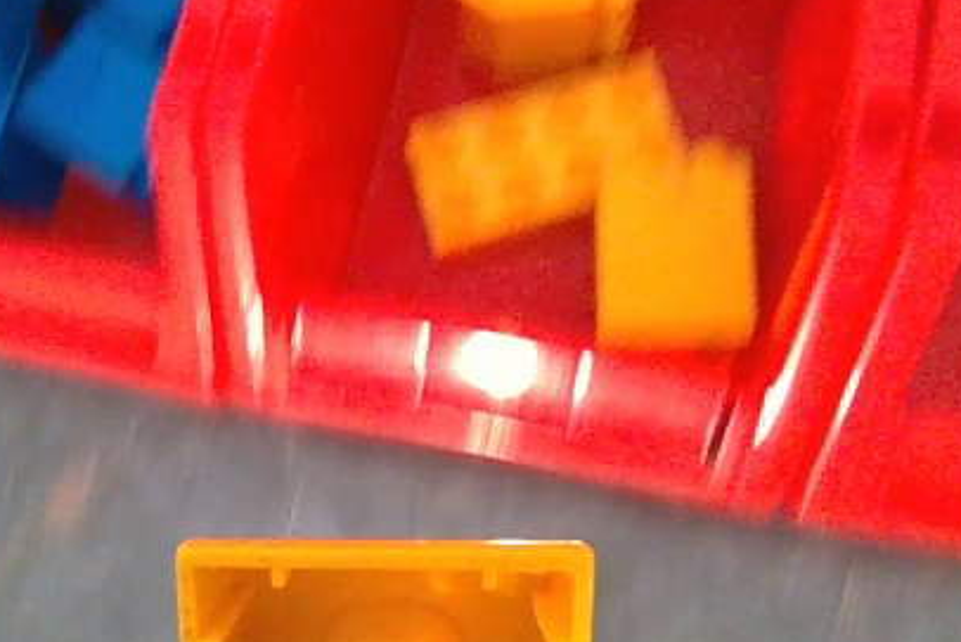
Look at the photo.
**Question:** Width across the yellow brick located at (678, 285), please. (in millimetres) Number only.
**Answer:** 32

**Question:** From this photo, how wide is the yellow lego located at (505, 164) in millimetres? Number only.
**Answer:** 34

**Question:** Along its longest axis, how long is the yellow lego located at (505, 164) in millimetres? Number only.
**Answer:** 64

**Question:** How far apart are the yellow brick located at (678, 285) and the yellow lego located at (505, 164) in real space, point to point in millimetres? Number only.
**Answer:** 58

